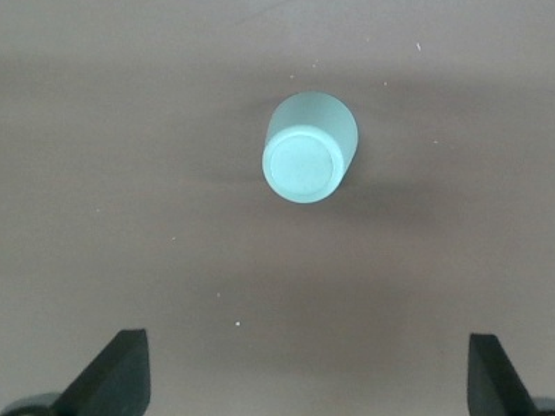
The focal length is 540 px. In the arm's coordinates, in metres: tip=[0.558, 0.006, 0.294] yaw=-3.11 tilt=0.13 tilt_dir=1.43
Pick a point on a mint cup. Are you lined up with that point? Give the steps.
Mint cup: at (309, 149)
Going straight down, the gripper lands at: (337, 161)
Gap right in the image ≈ -0.019 m
Gap up in the image ≈ 0.009 m
Image right, in the arm's axes = (cos(yaw), sin(yaw)) = (cos(-3.11), sin(-3.11)) = (-1.000, -0.032)
Image up, in the arm's axes = (-sin(yaw), cos(yaw)) = (0.032, -1.000)
Move = gap right * image right + gap up * image up = -0.019 * (-1.000, -0.032) + 0.009 * (0.032, -1.000) = (0.019, -0.008) m
Target = tip + move = (0.558, 0.006) + (0.019, -0.008) = (0.577, -0.002) m
Distance to move = sqrt(0.019^2 + (-0.008)^2) = 0.021 m
Lined up (within 0.02 m)? 0.021 >= 0.02, so no
